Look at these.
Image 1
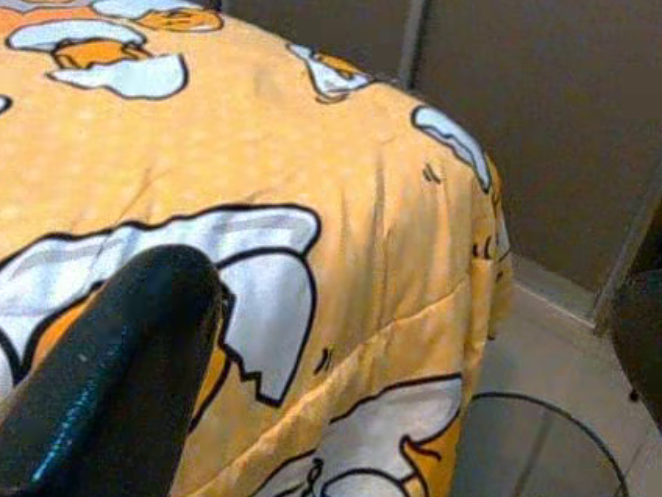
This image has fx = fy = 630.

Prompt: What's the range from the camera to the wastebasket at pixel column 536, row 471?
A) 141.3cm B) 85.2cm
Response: B) 85.2cm

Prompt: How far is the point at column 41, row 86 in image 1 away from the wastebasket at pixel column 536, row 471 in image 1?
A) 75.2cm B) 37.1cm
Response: A) 75.2cm

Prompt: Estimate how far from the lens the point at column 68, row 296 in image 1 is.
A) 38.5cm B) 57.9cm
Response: A) 38.5cm

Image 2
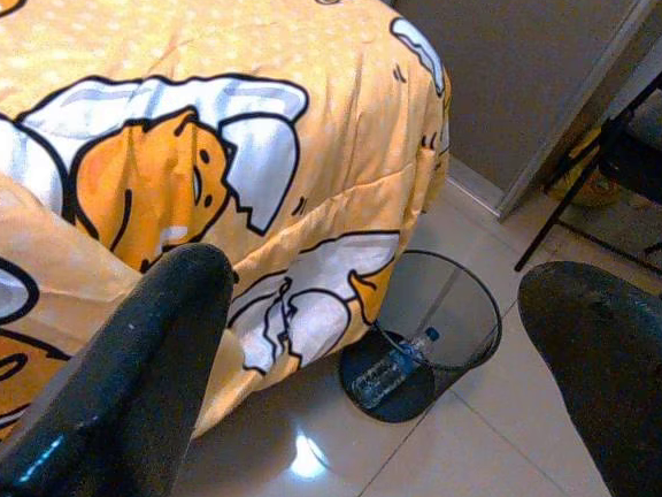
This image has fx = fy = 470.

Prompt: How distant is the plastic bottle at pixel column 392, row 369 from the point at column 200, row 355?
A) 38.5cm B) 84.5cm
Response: B) 84.5cm

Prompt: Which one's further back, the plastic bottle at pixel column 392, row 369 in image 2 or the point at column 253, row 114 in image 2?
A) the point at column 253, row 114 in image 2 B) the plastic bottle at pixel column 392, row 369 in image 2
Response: B) the plastic bottle at pixel column 392, row 369 in image 2

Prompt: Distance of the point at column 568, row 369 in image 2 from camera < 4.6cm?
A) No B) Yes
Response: A) No

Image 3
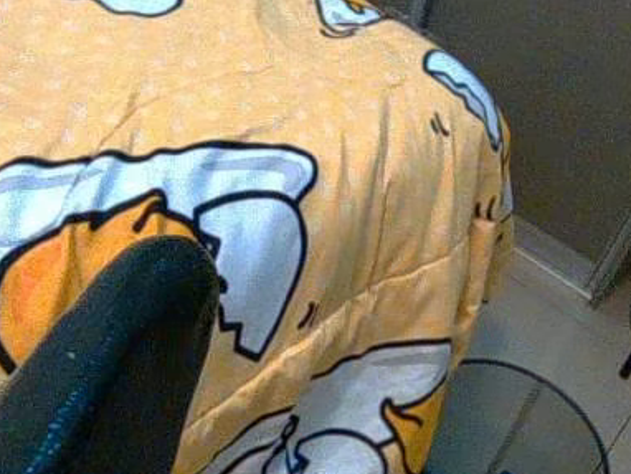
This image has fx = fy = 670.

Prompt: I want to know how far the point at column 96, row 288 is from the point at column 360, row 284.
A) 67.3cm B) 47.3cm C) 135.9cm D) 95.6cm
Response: B) 47.3cm

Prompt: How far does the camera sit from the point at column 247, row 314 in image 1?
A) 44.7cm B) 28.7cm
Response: A) 44.7cm

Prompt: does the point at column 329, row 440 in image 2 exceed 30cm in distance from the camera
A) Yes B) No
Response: A) Yes

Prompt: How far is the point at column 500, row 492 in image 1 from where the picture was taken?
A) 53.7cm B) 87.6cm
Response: B) 87.6cm

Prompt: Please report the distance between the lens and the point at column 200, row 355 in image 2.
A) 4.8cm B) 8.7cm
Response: B) 8.7cm

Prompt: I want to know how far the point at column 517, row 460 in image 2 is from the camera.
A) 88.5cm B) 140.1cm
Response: A) 88.5cm

